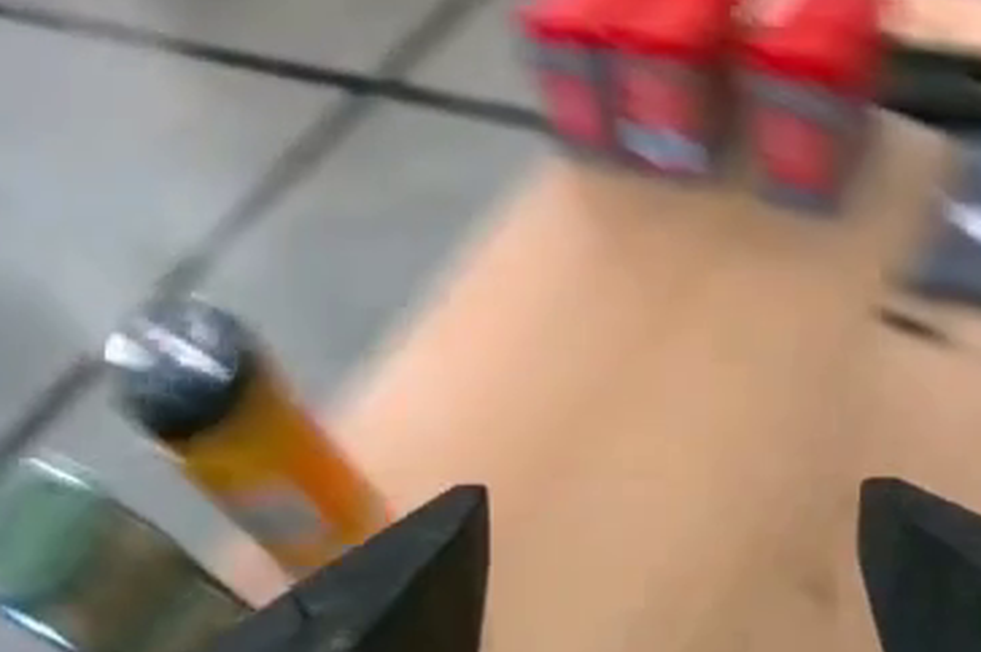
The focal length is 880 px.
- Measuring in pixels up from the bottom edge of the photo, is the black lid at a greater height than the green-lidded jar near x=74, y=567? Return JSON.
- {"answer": "yes"}
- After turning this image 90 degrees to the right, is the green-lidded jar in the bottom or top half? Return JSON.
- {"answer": "top"}
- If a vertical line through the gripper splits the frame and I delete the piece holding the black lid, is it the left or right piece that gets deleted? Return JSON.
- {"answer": "left"}
